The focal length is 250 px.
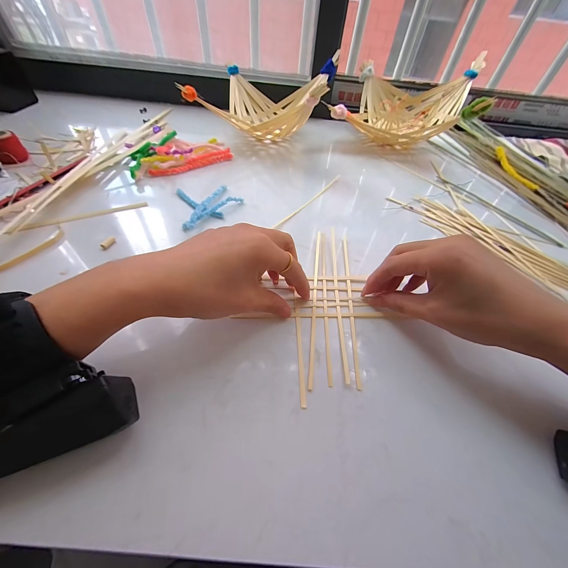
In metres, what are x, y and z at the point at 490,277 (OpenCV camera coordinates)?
(0.128, -0.004, 0.157)

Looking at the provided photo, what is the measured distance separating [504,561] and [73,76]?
0.855 metres

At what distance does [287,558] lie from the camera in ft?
0.423

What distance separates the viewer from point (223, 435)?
0.162 meters

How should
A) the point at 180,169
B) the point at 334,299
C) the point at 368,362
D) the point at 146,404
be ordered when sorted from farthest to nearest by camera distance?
the point at 180,169
the point at 334,299
the point at 368,362
the point at 146,404

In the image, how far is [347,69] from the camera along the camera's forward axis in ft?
1.881

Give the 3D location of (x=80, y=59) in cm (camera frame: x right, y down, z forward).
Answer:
(-40.5, -44.7, 50.1)

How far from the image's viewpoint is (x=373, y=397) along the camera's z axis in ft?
0.601

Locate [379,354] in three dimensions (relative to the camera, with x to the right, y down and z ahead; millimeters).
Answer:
(77, 57, 205)

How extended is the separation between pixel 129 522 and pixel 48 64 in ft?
2.407

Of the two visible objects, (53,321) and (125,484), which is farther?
(125,484)

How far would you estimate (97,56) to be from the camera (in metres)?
0.498

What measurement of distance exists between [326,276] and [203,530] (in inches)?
7.95

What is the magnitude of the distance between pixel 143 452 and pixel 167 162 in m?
0.351

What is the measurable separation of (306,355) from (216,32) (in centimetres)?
71.3

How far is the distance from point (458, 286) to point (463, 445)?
107 millimetres

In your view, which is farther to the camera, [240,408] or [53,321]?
[240,408]

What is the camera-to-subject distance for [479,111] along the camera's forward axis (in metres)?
0.350

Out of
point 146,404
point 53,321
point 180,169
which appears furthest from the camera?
point 180,169

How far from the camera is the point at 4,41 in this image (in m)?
0.483

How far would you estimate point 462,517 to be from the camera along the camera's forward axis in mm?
145

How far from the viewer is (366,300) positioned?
23.5 centimetres

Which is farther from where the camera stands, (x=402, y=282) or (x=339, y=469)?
(x=402, y=282)
